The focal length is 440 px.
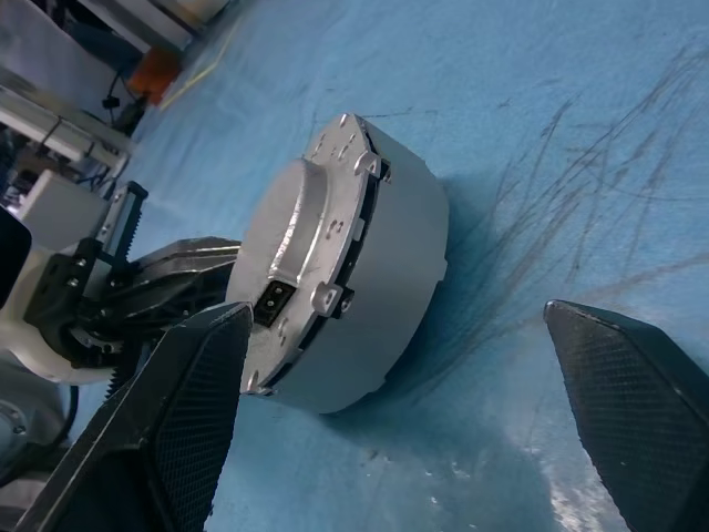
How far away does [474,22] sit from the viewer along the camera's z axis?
0.659 feet

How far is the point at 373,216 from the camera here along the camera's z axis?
11.2cm

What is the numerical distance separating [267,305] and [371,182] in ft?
0.146

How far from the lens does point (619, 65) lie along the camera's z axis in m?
0.134

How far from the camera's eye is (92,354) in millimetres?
183

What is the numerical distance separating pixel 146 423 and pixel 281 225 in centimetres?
7.6

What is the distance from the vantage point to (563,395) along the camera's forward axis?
0.341ft

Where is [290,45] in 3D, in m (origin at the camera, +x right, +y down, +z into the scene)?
(-0.052, -0.199, 0.393)

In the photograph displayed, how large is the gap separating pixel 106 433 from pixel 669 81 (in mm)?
155

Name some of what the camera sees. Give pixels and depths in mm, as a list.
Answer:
- motor housing (378,298): 114 mm

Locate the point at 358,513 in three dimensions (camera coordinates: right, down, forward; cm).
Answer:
(0.3, 7.4, 13.1)

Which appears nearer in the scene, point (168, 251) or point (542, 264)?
point (542, 264)

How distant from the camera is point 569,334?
96 mm

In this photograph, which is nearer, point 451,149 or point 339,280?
point 339,280

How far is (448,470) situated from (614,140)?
10.4 centimetres

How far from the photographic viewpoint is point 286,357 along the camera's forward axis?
0.372ft

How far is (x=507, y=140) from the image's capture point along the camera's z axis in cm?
15.5

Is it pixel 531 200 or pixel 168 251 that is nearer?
pixel 531 200
